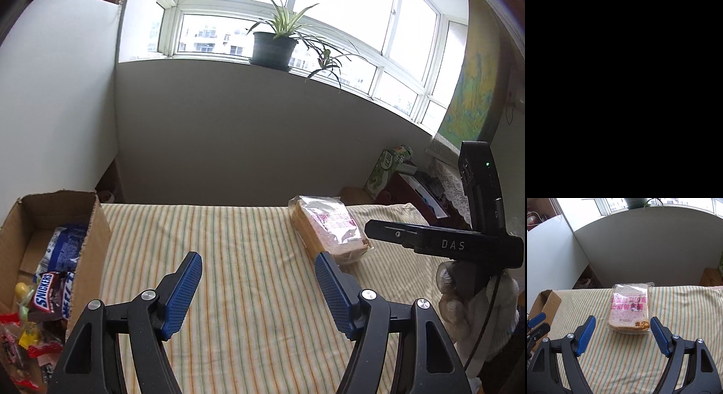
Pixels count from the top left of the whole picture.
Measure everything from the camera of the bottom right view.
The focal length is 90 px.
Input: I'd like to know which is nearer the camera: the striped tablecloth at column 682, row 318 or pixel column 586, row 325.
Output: pixel column 586, row 325
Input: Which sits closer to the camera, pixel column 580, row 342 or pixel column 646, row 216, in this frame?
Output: pixel column 580, row 342
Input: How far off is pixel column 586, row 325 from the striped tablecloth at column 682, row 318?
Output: approximately 179 millimetres
